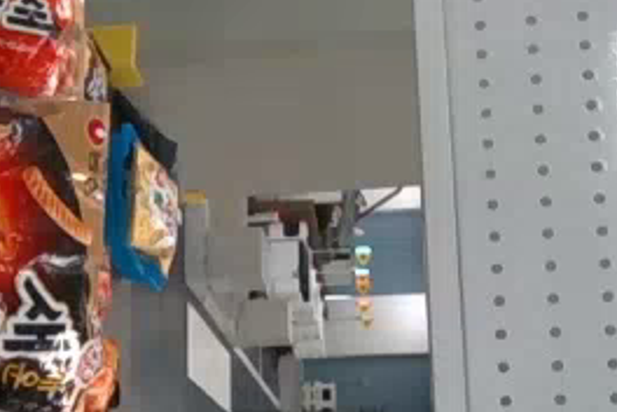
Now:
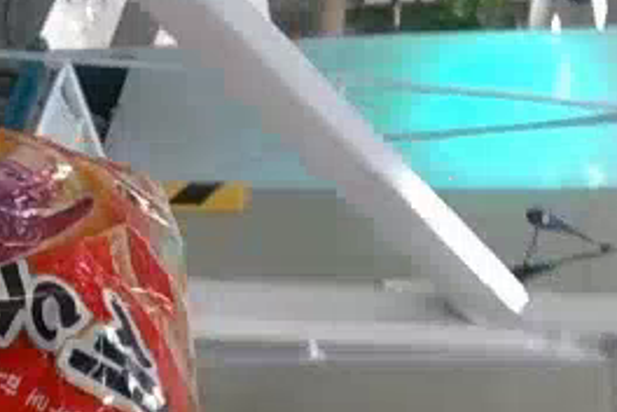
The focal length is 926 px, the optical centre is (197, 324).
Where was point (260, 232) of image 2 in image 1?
out of view
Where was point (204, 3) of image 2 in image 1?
out of view
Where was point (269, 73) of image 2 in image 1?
out of view
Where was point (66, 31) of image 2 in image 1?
out of view
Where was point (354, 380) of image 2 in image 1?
out of view
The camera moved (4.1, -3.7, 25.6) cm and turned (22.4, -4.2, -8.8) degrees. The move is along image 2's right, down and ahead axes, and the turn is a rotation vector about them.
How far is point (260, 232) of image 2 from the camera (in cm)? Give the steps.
Match in image 1: out of view, so can't triangulate
Depth ~ 197.2 cm
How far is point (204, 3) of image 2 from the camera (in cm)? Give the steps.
Match in image 1: out of view, so can't triangulate
Depth ~ 20.8 cm
